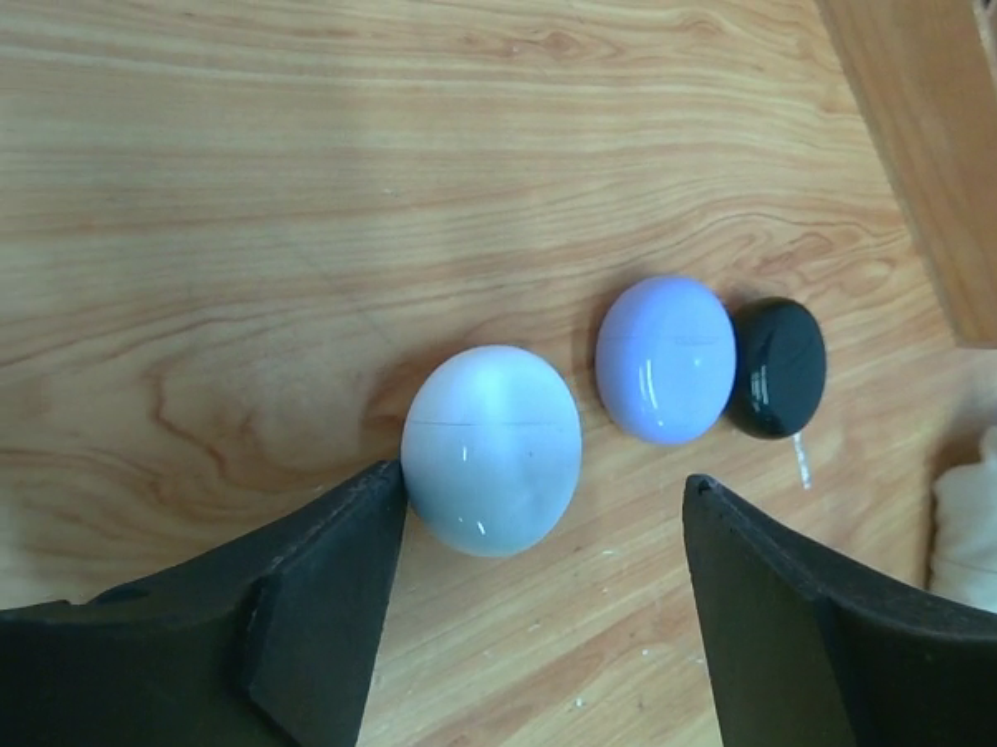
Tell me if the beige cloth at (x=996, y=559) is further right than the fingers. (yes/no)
yes
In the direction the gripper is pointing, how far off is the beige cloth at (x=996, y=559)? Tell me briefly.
The gripper's remaining advance to be level with the beige cloth at (x=996, y=559) is 66 mm.
